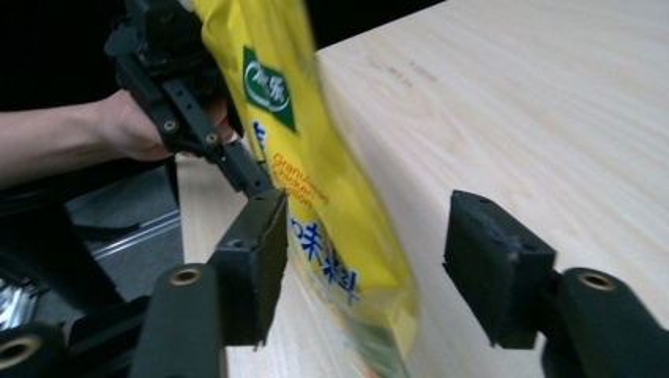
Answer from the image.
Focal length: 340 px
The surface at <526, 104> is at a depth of 0.31 metres.
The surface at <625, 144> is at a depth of 0.26 metres.
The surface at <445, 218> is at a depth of 0.25 metres.
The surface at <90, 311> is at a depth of 0.48 metres.
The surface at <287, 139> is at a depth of 0.14 metres.
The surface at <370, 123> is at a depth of 0.34 metres.
